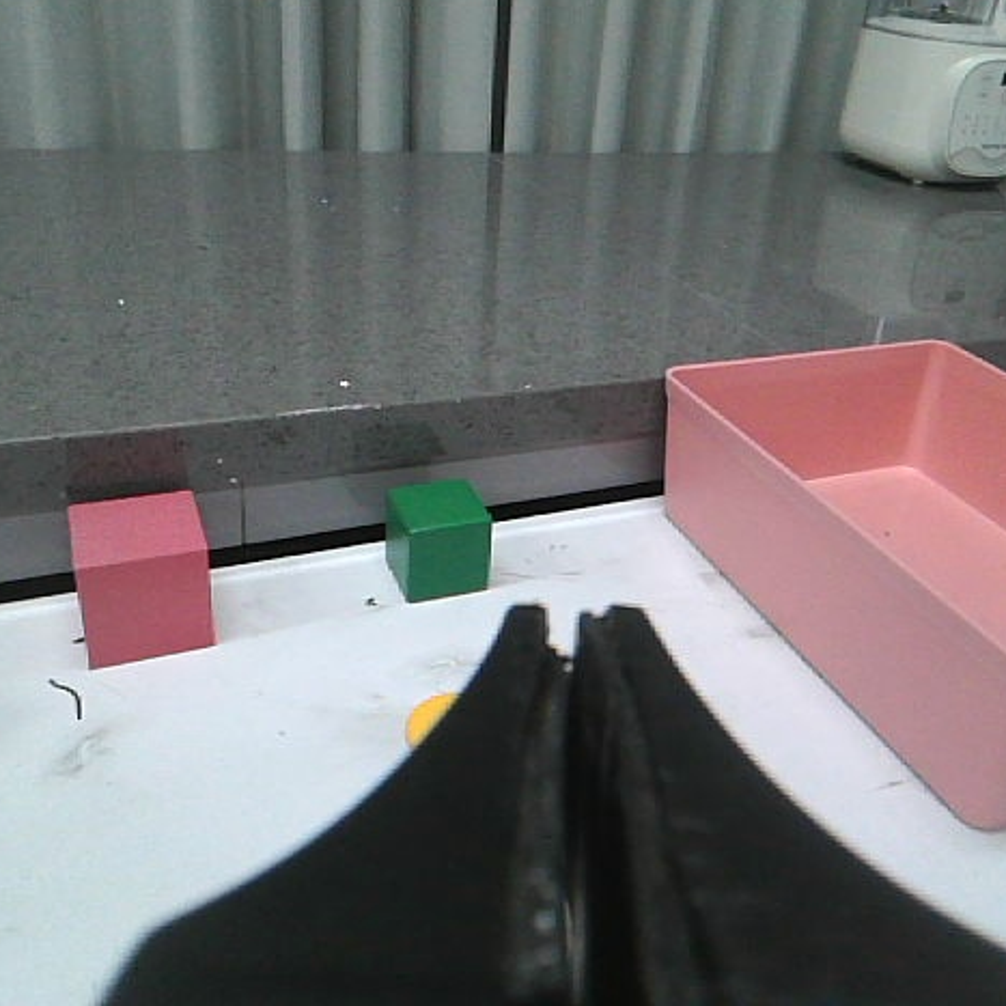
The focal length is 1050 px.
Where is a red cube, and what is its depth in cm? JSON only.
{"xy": [138, 543], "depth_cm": 51.5}
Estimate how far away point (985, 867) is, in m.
0.462
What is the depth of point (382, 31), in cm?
111.9
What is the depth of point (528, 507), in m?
0.690
